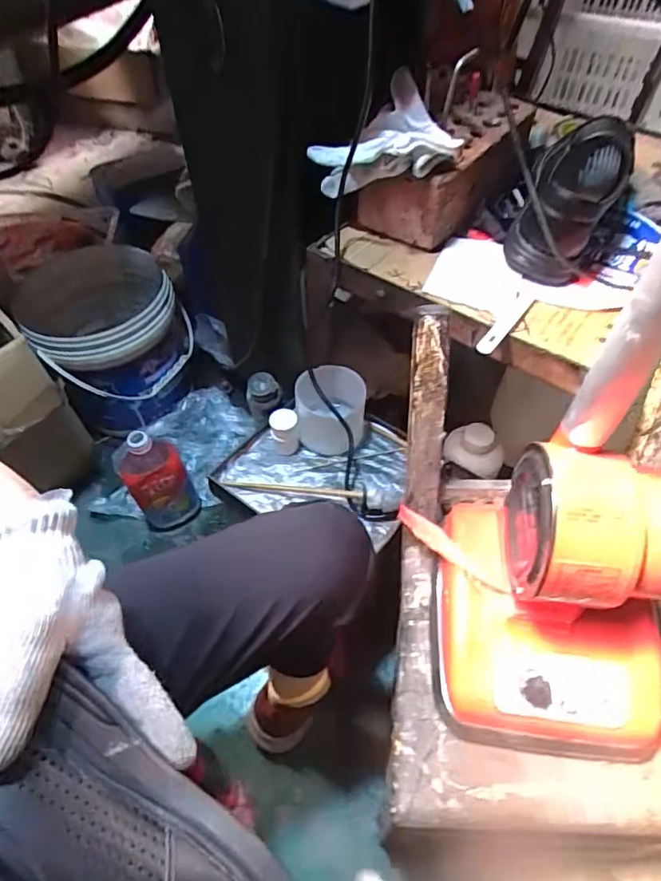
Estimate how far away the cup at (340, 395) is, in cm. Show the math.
Edges: (330, 365), (330, 456)
True size ~ 12.0 cm
Size in the image = 456 - 365 = 91 px
Focal length ~ 530 px
Depth = focal length * true size / size in the image = 530 * 12.0 / 91 = 69.9 cm
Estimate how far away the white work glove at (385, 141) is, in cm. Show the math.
Edges: (321, 191), (427, 109)
True size ~ 14.0 cm
Size in the image = sqrt((427 - 321)**2 + (191 - 109)**2) = 134 px
Depth = focal length * true size / size in the image = 530 * 14.0 / 134 = 55.4 cm
